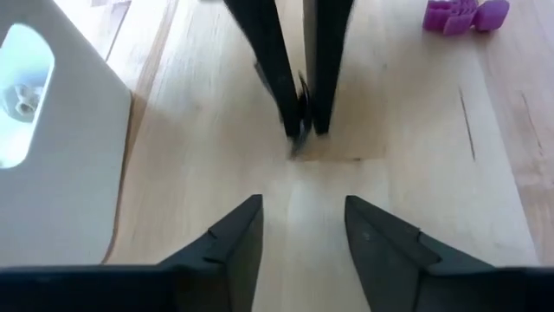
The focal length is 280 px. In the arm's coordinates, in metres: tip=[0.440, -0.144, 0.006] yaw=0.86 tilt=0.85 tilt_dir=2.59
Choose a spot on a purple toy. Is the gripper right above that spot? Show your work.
Purple toy: pixel (451, 16)
Going straight down, the gripper lands at: (307, 214)
Offset right in the image ≈ 0.074 m
Offset up in the image ≈ 0.089 m
Image right, in the arm's axes = (cos(yaw), sin(yaw)) = (cos(0.86), sin(0.86)) = (0.652, 0.758)
Image up, in the arm's axes = (-sin(yaw), cos(yaw)) = (-0.758, 0.652)
Move = offset right · image right + offset up · image up = 0.074 · (0.652, 0.758) + 0.089 · (-0.758, 0.652) = (-0.019, 0.114) m
New position = tip + move = (0.440, -0.144) + (-0.019, 0.114) = (0.421, -0.030) m
Distance to move = √((-0.019)² + 0.114²) = 0.116 m
Lined up (within 0.02 m)? 0.116 ≥ 0.02, so no
